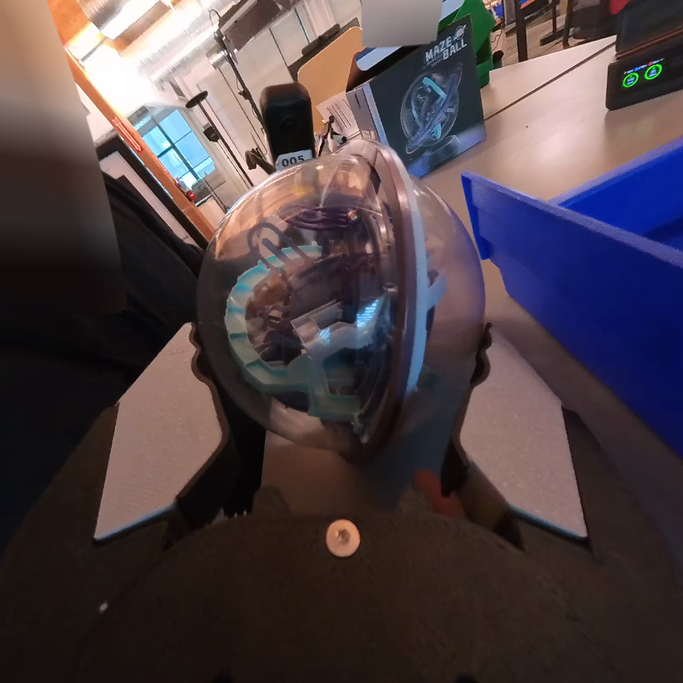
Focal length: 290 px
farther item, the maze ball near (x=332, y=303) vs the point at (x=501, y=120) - the point at (x=501, y=120)
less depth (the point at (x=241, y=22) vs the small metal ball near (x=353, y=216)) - the small metal ball near (x=353, y=216)
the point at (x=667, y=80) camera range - 0.32 metres
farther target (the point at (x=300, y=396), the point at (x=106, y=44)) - the point at (x=106, y=44)
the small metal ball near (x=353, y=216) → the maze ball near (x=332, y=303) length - 0.03 metres
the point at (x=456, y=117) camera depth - 0.48 metres
